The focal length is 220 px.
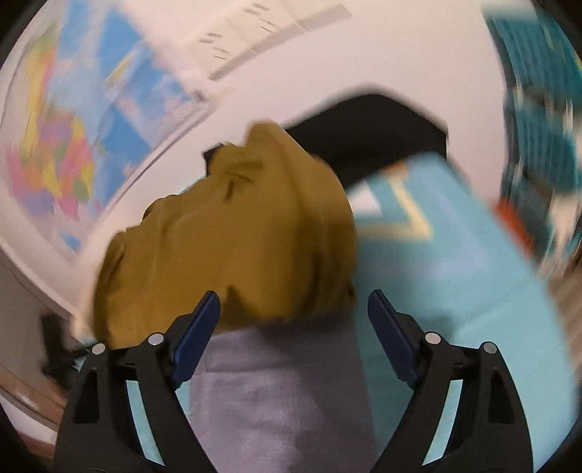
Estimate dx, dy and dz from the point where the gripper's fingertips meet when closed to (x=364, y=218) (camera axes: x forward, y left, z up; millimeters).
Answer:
(62, -63, 54)

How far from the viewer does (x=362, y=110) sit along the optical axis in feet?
0.829

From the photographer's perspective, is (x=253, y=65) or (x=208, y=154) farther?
(x=208, y=154)

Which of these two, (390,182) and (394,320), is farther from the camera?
(390,182)

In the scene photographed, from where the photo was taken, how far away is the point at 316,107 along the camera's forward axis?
33.1 cm

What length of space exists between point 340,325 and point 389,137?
0.642ft

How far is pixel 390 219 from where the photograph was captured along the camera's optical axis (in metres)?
0.177

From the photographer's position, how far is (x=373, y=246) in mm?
171

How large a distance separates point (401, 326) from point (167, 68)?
445mm

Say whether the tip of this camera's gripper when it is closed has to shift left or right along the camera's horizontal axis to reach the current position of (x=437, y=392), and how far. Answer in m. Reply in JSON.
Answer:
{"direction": "right", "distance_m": 0.045}

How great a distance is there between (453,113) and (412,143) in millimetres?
282

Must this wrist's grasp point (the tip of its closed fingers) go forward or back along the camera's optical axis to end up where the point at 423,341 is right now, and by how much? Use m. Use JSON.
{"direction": "back", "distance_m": 0.060}

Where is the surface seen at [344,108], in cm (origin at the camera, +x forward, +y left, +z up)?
(27.2, -7.4, 18.4)

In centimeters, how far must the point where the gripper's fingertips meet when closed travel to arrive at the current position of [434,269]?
9.9

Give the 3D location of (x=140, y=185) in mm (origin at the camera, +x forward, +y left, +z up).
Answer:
(408, 337, 120)

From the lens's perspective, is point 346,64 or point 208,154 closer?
point 346,64

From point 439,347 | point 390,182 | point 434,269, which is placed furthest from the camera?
point 390,182

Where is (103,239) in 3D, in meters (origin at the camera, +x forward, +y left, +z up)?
(0.505, 0.573, -0.003)

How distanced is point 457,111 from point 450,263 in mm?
412

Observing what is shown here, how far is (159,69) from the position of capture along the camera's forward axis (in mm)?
249

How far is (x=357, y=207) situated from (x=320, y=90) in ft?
0.790

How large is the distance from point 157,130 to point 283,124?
239 mm

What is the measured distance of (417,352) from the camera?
0.068m

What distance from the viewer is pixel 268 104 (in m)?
0.326

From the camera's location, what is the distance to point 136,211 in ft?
1.491

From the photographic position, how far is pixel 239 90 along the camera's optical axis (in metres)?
0.304

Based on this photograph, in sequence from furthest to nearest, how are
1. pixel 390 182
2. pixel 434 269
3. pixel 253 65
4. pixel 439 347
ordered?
pixel 253 65 → pixel 390 182 → pixel 434 269 → pixel 439 347
